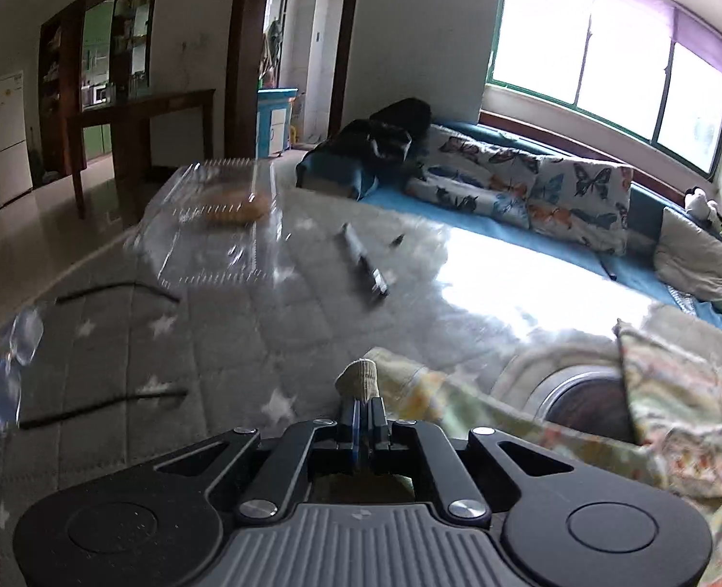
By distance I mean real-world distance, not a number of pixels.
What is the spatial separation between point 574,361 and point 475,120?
6.116 feet

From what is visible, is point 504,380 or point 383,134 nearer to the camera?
point 504,380

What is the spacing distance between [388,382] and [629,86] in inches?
119.32

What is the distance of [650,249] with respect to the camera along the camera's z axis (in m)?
1.531

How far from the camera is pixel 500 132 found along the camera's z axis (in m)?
1.717

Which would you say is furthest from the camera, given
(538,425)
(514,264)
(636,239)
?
(636,239)

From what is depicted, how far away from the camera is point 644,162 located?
75.18 inches

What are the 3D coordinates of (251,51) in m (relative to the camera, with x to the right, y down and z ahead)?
(-0.752, -1.691, 1.987)

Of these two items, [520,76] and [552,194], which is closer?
[552,194]

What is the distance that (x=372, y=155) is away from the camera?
1.315m

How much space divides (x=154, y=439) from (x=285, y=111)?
3.597 meters

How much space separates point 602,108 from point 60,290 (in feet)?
10.023

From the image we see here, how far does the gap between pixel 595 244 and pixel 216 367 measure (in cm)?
182.9

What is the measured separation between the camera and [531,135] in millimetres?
1893

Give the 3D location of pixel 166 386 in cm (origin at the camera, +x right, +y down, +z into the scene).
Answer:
(-13.3, 6.1, 21.3)

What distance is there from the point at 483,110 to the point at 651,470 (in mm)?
2326

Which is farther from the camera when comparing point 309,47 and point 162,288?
point 309,47

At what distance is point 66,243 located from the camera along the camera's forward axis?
174.4cm

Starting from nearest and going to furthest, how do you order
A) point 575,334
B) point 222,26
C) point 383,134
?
point 575,334
point 383,134
point 222,26

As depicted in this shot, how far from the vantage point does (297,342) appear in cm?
26.7

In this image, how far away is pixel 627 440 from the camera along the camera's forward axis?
21.2 cm

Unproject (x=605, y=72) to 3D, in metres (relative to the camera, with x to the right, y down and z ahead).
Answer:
(1.795, -1.693, 1.821)

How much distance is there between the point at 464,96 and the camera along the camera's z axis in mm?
1718
